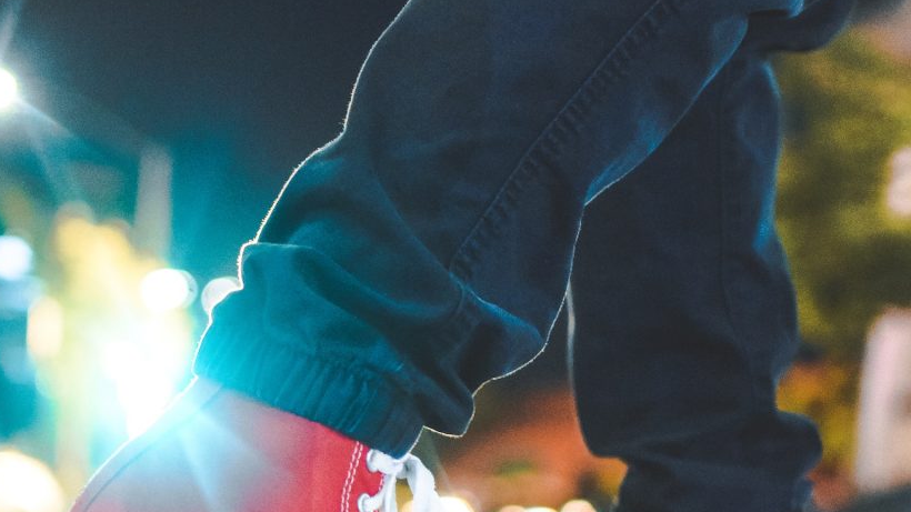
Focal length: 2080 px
Q: What's the end-to-end length of the elastic cuff of pants at pixel (x=312, y=391)?
A: 10.7 cm.
Q: For this image, determine the depth of the elastic cuff of pants at pixel (x=312, y=391).
A: 94.7 cm.
